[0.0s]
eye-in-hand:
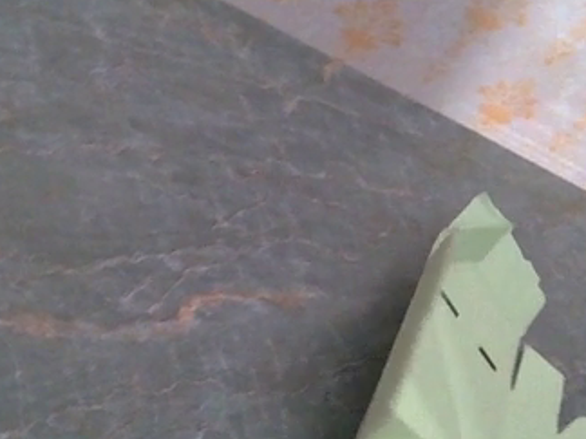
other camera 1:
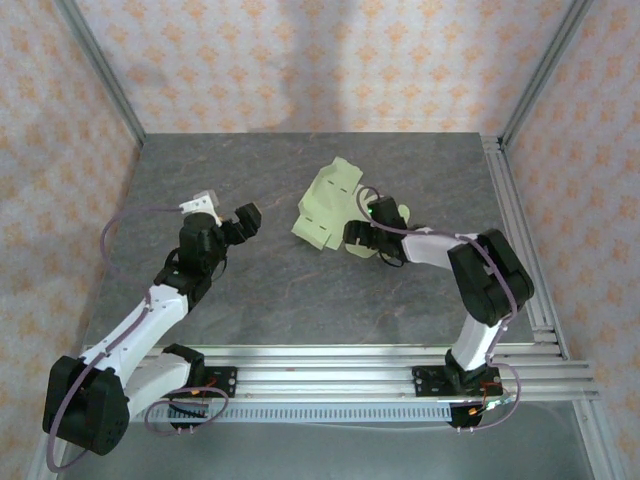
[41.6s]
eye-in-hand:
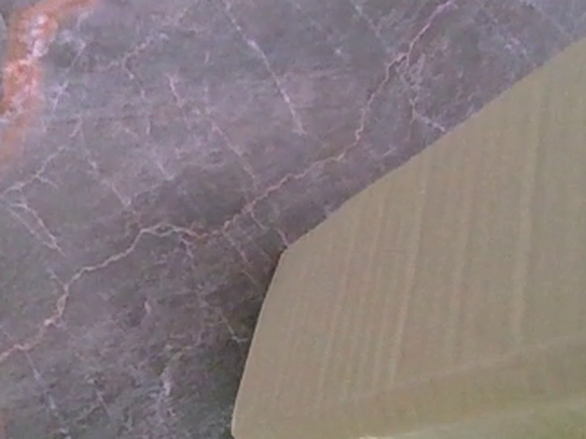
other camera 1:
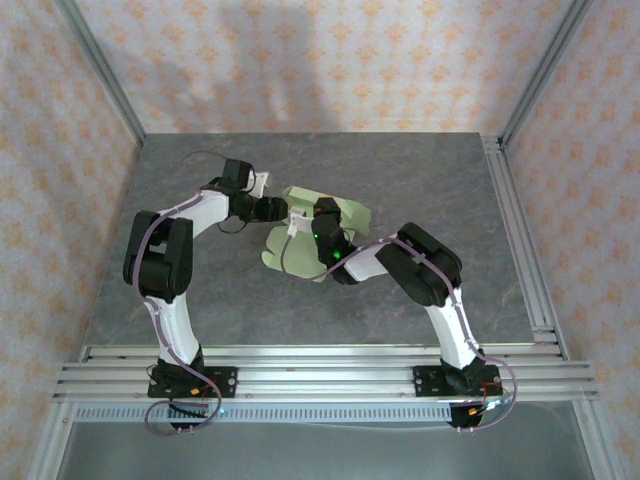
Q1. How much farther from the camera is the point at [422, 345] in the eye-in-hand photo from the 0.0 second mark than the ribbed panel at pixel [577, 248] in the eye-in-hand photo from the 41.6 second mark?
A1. 26.8 cm.

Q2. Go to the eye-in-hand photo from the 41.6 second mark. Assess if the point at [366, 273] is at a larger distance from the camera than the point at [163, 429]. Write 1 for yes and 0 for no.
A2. 0

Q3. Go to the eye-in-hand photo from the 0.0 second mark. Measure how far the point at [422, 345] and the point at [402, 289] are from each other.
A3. Approx. 10.7 cm.

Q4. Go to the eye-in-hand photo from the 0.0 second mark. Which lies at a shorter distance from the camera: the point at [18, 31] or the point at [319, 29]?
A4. The point at [18, 31].

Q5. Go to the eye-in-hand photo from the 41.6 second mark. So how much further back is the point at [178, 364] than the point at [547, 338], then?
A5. Approx. 6.4 cm.

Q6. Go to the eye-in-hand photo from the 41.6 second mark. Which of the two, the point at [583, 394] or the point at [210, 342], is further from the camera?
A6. The point at [210, 342].

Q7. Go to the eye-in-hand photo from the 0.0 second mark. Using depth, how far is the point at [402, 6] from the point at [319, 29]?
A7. Approx. 6.3 cm.

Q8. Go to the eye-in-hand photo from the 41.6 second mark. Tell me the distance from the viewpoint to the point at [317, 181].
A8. Approx. 15.1 cm.

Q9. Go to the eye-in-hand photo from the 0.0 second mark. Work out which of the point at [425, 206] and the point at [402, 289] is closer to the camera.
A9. The point at [402, 289].

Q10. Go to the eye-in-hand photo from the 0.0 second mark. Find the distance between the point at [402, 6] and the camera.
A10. Approx. 53.9 cm.

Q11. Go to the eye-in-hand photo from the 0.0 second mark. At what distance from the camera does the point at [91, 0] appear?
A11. Approx. 44.1 cm.

